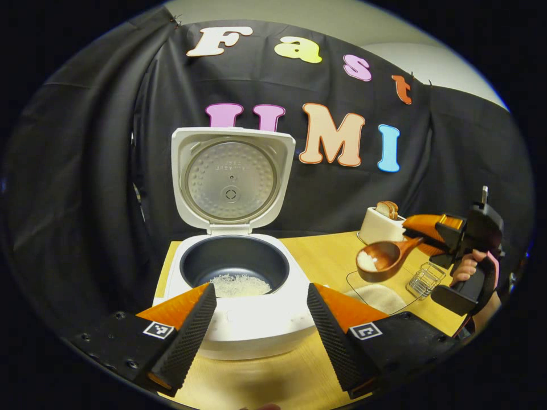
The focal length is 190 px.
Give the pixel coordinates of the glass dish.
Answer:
(378,296)

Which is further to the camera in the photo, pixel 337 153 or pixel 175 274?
pixel 337 153

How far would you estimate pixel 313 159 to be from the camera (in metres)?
0.714

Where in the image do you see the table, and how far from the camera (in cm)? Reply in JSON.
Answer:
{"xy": [321, 256], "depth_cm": 60.0}

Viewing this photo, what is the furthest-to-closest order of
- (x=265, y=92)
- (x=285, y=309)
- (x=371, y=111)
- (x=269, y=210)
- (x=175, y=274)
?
(x=371, y=111), (x=265, y=92), (x=269, y=210), (x=175, y=274), (x=285, y=309)

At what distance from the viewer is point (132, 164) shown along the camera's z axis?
493 millimetres

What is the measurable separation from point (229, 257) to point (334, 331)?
349 millimetres

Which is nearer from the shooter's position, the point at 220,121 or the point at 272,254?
the point at 272,254

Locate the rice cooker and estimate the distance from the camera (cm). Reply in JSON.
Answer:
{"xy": [235, 273], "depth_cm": 39.1}

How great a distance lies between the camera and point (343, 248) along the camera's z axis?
0.663m

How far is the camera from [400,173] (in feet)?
2.451

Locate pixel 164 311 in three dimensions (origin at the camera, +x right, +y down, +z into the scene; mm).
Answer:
(-67, 76, 80)

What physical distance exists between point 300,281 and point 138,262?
0.651 meters

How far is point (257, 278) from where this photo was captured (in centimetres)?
38.8

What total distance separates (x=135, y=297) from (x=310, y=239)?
81.2cm

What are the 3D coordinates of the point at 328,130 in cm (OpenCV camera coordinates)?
(23.0, -34.7, 66.8)

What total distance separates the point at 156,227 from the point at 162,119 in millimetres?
470

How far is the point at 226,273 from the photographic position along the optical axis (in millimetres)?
386

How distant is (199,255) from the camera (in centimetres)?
33.0

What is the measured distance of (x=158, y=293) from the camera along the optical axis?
31.6 cm
